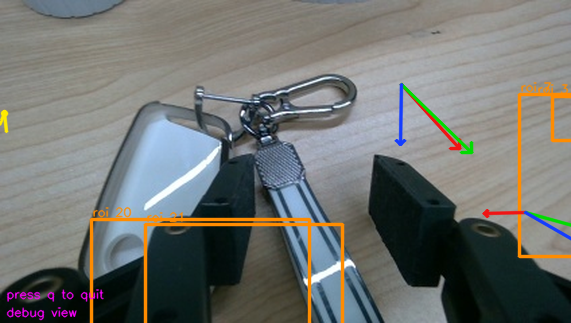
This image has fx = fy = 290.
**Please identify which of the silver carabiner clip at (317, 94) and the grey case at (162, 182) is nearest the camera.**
the grey case

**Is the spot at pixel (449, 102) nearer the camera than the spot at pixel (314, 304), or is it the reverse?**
the spot at pixel (314, 304)

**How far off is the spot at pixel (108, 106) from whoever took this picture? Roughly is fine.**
5 inches

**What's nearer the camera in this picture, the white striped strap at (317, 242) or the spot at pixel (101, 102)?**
the white striped strap at (317, 242)

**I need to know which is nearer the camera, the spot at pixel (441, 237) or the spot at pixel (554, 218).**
the spot at pixel (441, 237)

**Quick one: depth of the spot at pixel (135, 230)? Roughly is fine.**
4 inches

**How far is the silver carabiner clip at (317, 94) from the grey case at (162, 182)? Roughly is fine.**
3 inches

